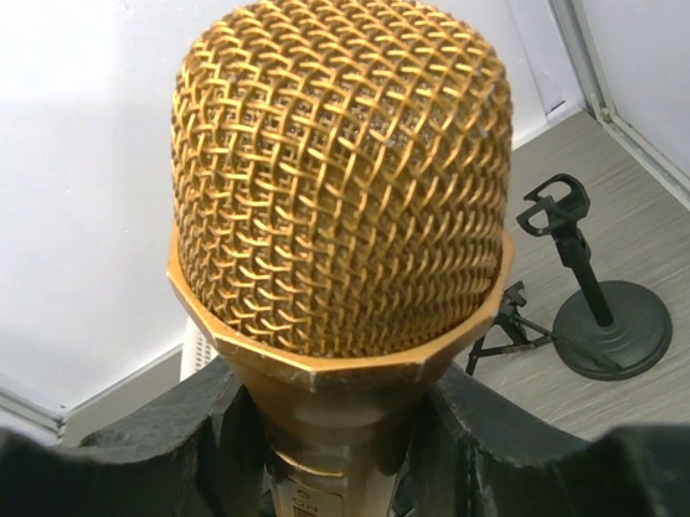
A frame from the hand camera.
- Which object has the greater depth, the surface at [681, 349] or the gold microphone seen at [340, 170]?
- The surface at [681, 349].
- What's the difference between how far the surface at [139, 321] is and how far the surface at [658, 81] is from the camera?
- 16.0 inches.
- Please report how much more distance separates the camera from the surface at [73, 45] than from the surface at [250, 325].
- 23.7 inches.
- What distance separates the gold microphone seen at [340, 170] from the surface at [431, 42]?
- 0.8 inches.
